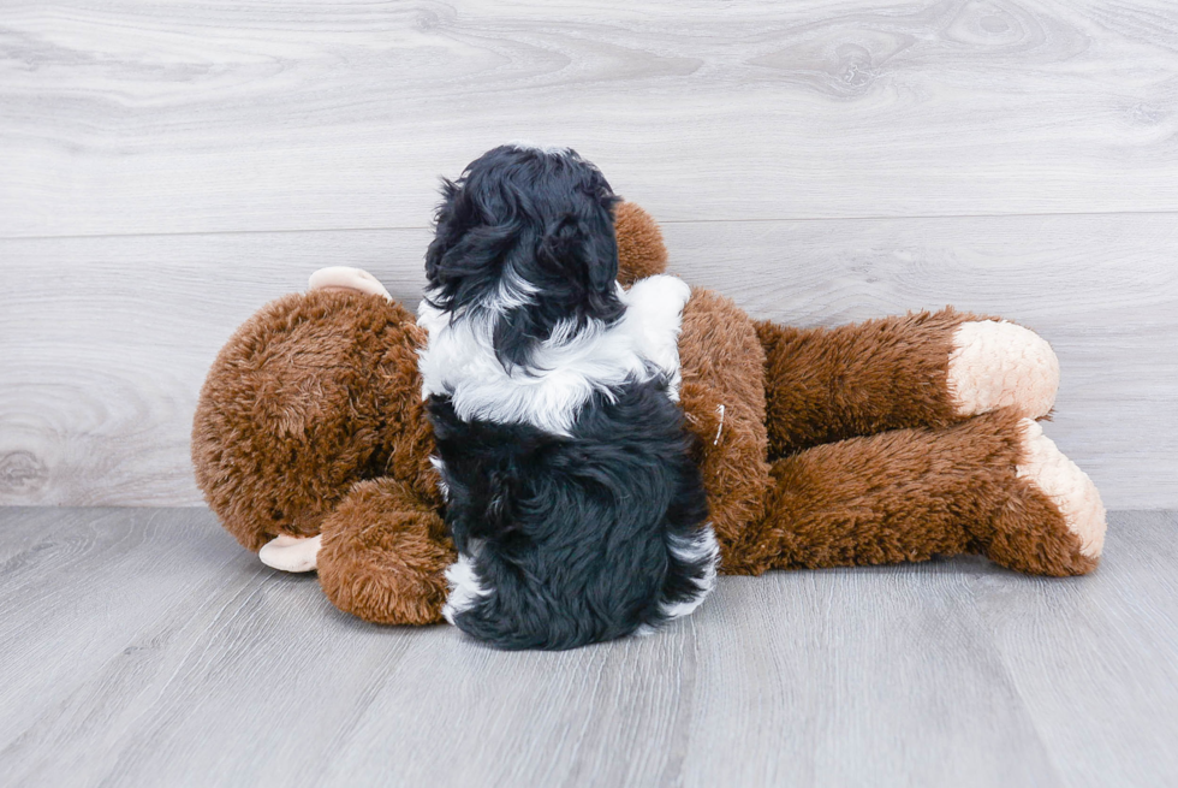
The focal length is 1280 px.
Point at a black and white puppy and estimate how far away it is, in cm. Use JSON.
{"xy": [555, 413], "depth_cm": 66.2}
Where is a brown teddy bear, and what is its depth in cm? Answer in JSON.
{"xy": [748, 413], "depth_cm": 73.3}
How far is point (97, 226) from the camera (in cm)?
85.8
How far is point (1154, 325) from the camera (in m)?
0.805
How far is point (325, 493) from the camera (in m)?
0.748
